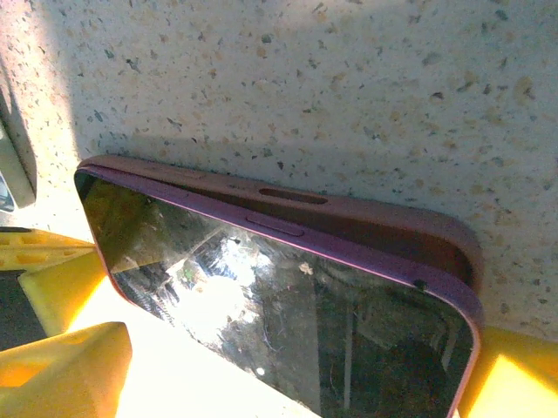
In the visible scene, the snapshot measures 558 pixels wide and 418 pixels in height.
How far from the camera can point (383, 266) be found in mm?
78

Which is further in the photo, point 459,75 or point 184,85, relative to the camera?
point 184,85

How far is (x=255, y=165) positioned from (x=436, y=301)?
0.066 meters

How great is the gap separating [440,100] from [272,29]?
4.7 cm

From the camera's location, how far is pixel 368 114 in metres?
0.088

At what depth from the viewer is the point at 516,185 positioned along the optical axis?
0.258 feet

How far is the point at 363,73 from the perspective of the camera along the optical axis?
0.084m

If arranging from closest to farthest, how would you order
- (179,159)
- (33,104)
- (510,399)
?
(510,399), (179,159), (33,104)

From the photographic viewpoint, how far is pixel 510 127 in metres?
0.075

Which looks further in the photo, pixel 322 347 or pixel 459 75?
pixel 322 347

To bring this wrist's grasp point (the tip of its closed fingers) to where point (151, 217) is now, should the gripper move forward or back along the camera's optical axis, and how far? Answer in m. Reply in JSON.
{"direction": "forward", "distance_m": 0.027}

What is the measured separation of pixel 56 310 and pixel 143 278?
0.118 ft

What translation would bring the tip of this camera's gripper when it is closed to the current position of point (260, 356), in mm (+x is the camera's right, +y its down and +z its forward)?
(-8, 16, 27)

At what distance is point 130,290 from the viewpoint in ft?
0.509

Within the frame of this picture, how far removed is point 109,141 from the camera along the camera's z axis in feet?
0.456

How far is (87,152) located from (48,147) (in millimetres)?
30

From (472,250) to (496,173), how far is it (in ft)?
0.065

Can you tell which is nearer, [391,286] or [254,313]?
[391,286]

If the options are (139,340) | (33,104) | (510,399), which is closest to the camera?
(510,399)

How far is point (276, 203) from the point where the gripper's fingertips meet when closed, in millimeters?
38

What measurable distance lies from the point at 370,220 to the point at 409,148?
0.021 meters

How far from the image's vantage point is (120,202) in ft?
0.418

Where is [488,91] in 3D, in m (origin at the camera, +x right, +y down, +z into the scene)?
(0.046, -0.026, 0.074)

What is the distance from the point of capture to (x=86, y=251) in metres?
0.154

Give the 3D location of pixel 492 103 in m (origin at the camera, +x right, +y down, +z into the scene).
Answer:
(0.047, -0.024, 0.074)

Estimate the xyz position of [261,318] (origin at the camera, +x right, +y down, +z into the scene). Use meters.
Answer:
(-0.006, 0.034, 0.110)

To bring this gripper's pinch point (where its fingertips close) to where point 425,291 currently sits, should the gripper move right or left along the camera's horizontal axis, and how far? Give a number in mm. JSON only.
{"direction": "right", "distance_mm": 30}
